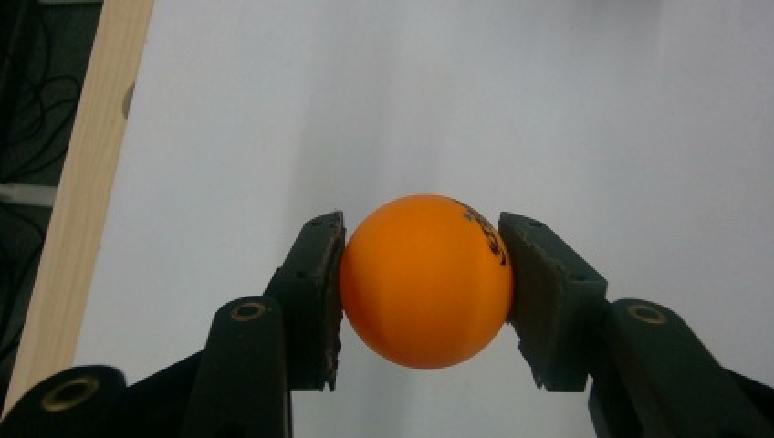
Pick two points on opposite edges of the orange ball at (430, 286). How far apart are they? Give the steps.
Actual span ≈ 3.3 cm
Edges: (365, 220), (486, 342)
Apparent span = √((486 - 365)² + (342 - 220)²) = 172 px
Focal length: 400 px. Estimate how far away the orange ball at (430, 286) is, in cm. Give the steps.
Distance = focal length × actual span / apparent span = 400 × 3.3 / 172 = 7.7 cm
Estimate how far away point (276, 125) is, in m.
0.332
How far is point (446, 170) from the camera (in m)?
0.287
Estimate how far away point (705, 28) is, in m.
0.257
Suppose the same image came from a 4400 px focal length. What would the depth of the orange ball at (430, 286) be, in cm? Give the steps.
Distance = focal length × actual span / apparent span = 4400 × 3.3 / 172 = 84.4 cm
